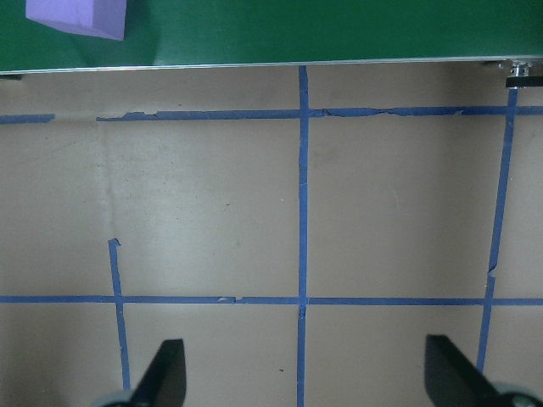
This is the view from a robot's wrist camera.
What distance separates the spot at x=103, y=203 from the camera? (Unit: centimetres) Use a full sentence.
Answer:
The z-distance from the camera to the spot at x=103, y=203 is 49.9 cm.
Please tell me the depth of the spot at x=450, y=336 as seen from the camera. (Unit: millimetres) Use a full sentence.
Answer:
The depth of the spot at x=450, y=336 is 520 mm.
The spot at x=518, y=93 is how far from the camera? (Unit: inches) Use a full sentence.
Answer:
The range from the camera to the spot at x=518, y=93 is 17.7 in.
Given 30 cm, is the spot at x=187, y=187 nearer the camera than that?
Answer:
no
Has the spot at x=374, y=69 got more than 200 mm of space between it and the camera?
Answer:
yes
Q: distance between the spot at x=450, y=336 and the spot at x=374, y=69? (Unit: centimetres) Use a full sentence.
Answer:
From the spot at x=450, y=336 to the spot at x=374, y=69 it is 35.8 cm.
